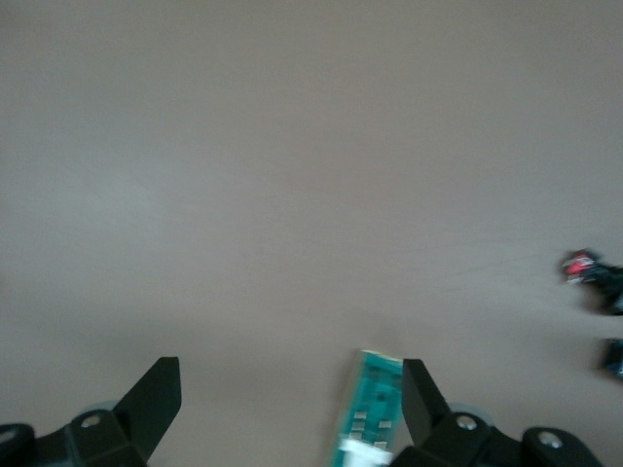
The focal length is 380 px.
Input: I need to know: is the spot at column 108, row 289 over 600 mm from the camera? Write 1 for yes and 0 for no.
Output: 0
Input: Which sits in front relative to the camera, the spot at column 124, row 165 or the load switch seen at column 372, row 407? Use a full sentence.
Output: Of the spot at column 124, row 165 and the load switch seen at column 372, row 407, the shallower in depth is the load switch seen at column 372, row 407.
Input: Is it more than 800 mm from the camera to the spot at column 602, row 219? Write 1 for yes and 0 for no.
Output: 0
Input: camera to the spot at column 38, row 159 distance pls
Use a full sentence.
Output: The camera is separated from the spot at column 38, row 159 by 422 mm.
